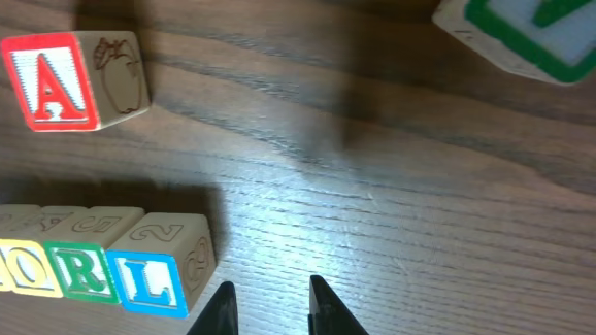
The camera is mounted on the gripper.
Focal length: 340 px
What sign is the cube at (86, 235)'s horizontal offset from centre if rightward counts as positive, negative or positive?
A. negative
B. positive
A
Rotating the picture 90 degrees counterclockwise, which would sit farther right, the block at (74, 70) or the cube at (86, 235)?
A. the block
B. the cube
B
Is there more horizontal room between the cube at (86, 235) and the left edge of the photo than between it and the right edge?
A. yes
B. no
B
If you crop this photo a little at a time from the bottom edge, which of the cube at (86, 235) or the block at (74, 70) gets cut off first?
A. the block
B. the cube
B
If a curtain were drawn across the photo starting from the right edge, would the block at (74, 70) be hidden before the centre is?
A. no
B. yes
A
